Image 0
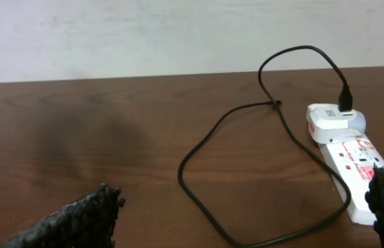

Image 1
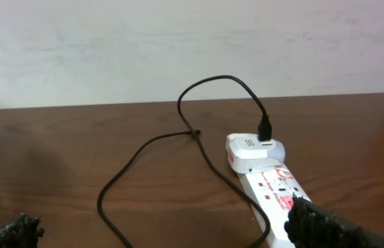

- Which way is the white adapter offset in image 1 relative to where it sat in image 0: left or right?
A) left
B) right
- A
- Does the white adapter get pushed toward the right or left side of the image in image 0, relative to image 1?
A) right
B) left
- A
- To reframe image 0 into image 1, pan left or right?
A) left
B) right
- B
